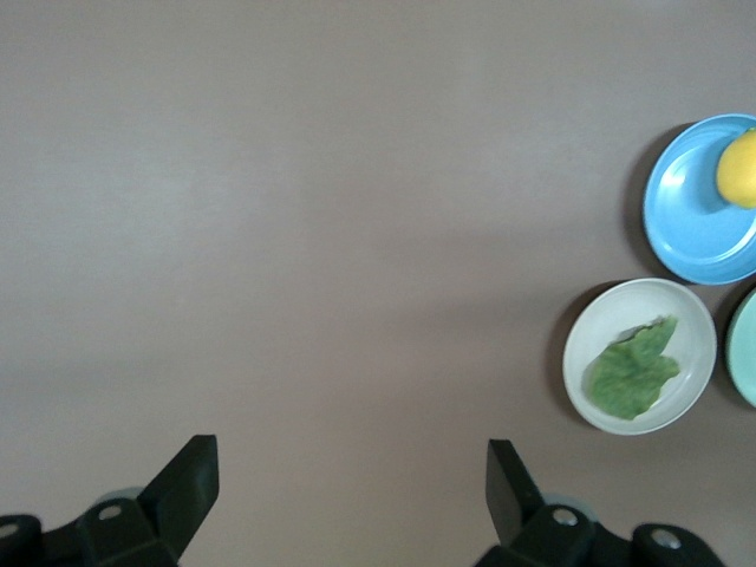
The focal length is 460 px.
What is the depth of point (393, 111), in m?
0.507
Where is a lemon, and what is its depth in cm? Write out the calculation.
Location: (736, 170)
Endpoints: (735, 139), (735, 203)
Apparent span = 203 - 139 = 64 px
Real span ≈ 7.2 cm
Distance from the camera = focal length · real span / apparent span = 460 · 7.2 / 64 = 51.8 cm
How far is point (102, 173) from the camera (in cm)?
48.6
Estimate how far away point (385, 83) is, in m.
0.502
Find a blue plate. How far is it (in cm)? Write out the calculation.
Location: (702, 236)
Endpoints: (699, 122), (699, 282)
Apparent span = 282 - 122 = 160 px
Real span ≈ 18.8 cm
Distance from the camera = focal length · real span / apparent span = 460 · 18.8 / 160 = 54.0 cm
